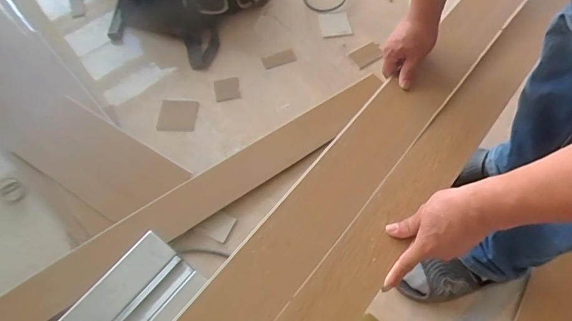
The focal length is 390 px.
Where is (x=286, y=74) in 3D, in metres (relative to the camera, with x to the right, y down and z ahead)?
(0.001, -0.242, 1.099)

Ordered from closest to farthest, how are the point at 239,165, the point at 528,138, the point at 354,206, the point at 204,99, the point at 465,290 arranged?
1. the point at 354,206
2. the point at 528,138
3. the point at 465,290
4. the point at 239,165
5. the point at 204,99

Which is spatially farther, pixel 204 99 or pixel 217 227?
pixel 204 99

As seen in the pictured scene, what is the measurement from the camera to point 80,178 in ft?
3.189

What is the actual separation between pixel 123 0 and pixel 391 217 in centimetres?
99.8

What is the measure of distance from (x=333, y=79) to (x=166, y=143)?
0.474 meters

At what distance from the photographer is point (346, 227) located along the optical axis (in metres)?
0.562

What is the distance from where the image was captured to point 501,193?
0.426 metres

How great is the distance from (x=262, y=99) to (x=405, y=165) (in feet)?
1.745

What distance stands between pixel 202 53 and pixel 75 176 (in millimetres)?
477

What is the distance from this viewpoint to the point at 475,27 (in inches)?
29.71

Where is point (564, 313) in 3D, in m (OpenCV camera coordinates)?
(0.535, 0.295, 0.753)

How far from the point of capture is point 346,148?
618mm

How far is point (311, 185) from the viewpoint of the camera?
0.593 m

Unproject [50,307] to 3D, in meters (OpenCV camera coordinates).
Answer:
(-0.469, 0.293, 0.779)

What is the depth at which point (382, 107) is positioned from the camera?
65.4 centimetres

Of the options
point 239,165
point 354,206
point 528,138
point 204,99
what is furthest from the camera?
point 204,99

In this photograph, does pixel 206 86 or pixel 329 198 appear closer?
pixel 329 198

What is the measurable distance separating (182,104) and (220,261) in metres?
0.446

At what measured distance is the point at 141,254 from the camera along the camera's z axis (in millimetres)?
557

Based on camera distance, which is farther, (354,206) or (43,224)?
(43,224)

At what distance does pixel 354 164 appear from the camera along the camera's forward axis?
0.605m

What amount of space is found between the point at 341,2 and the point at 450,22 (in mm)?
549
